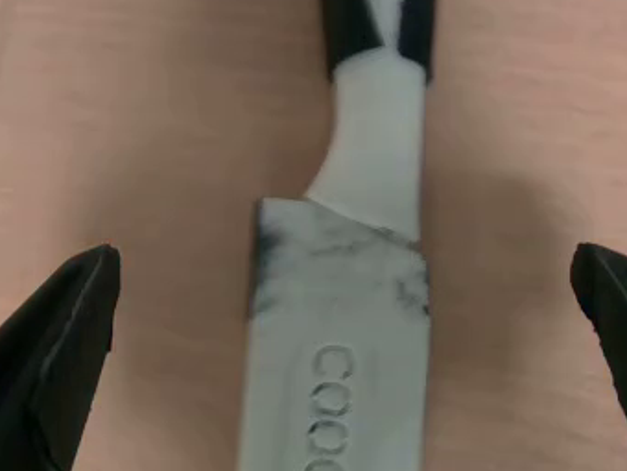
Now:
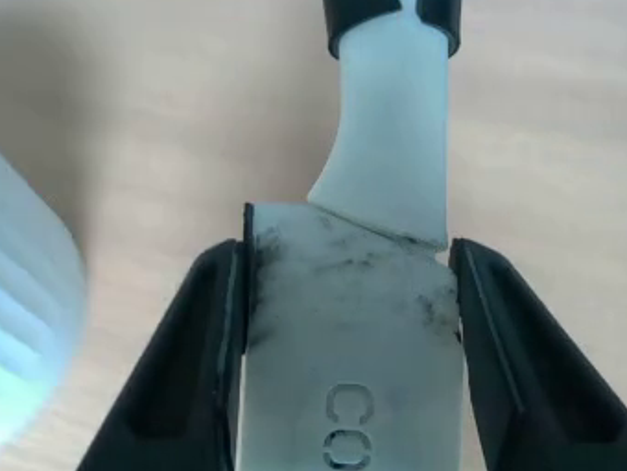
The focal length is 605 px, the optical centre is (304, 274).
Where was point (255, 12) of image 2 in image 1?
out of view
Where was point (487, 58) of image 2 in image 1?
out of view
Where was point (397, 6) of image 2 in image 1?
moved
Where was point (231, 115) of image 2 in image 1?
out of view
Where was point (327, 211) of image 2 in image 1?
moved
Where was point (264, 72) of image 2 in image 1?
out of view
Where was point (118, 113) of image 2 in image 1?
out of view
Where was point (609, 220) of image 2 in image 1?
out of view
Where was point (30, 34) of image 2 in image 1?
out of view
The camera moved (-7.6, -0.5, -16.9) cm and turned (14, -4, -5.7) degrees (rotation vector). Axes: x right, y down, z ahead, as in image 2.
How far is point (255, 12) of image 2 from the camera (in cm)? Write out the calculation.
Match in image 1: out of view, so can't triangulate
Depth ≈ 43.5 cm
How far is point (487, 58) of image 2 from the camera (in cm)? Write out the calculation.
Match in image 1: out of view, so can't triangulate
Depth ≈ 41.2 cm
